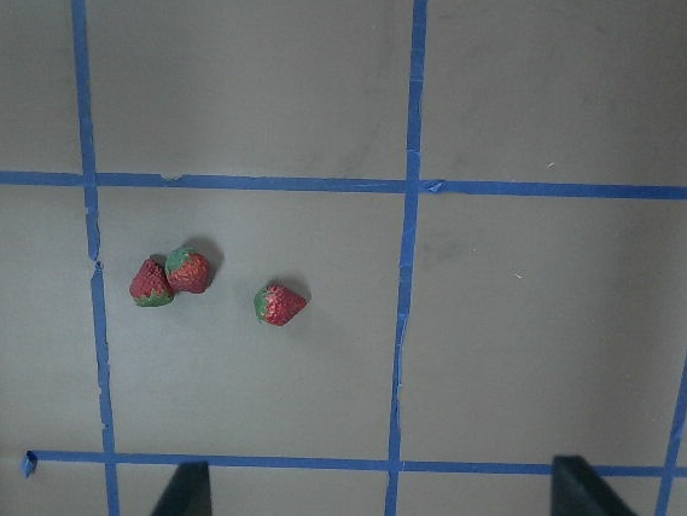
Tell me the distance from the viewpoint to pixel column 193, row 41. Tell me briefly.
Answer:
0.399 m, roughly.
Determine the additional camera distance of pixel column 312, row 510 over pixel column 453, row 73. Tell me briefly.
Answer:
Something like 0.079 m.
From where this photo was taken, how far away is pixel column 529, row 175? Tell me briefly.
Answer:
0.421 m from the camera.
What's the depth to pixel column 337, row 328? Tell me briefly.
Answer:
About 0.447 m from the camera.
What's the distance to pixel column 355, row 236 from the camera position? Answer in a sentence.
Answer:
The camera is 0.430 m from pixel column 355, row 236.
Report the point-to-point distance between pixel column 337, row 328 and pixel column 355, row 236. Tell me briefly.
Answer:
Roughly 0.076 m.
